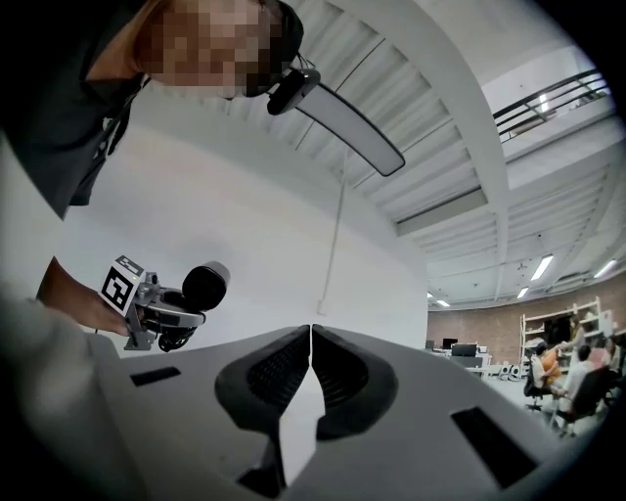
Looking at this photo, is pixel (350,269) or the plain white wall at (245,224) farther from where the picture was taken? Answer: Pixel (350,269)
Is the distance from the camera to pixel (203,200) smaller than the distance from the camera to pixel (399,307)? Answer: Yes
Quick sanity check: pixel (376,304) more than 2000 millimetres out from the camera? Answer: No
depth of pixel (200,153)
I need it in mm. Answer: 684 millimetres
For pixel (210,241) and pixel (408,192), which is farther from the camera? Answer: Pixel (408,192)
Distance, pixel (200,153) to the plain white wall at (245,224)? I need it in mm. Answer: 570 millimetres
